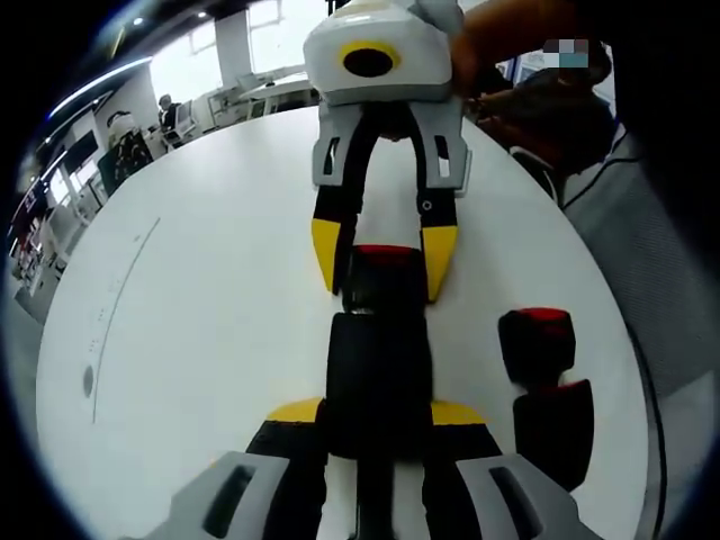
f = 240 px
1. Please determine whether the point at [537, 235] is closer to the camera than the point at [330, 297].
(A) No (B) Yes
(A) No
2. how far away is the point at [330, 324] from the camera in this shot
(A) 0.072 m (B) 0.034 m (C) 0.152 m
(C) 0.152 m
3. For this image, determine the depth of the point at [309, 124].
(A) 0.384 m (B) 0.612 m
(A) 0.384 m
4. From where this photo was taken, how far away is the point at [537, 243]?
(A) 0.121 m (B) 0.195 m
(B) 0.195 m
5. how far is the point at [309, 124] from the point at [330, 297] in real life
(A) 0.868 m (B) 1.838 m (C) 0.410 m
(C) 0.410 m
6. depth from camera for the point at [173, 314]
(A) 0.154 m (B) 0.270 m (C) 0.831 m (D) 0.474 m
(A) 0.154 m
